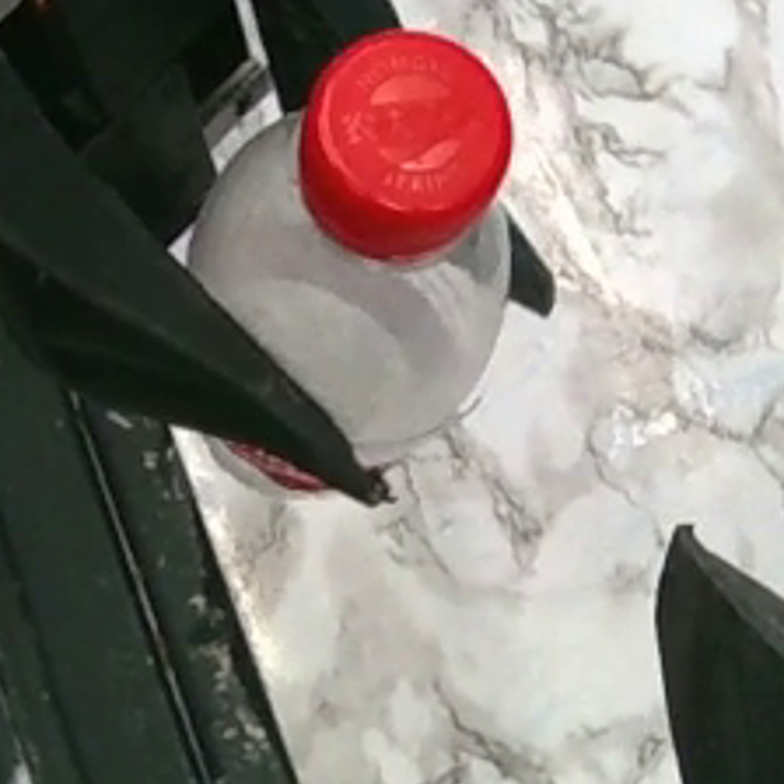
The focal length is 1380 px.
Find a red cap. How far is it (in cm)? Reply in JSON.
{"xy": [404, 141], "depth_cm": 19.9}
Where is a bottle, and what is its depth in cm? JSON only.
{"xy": [351, 295], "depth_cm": 24.6}
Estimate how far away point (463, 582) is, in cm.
51.4
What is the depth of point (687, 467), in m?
0.508
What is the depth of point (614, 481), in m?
0.511
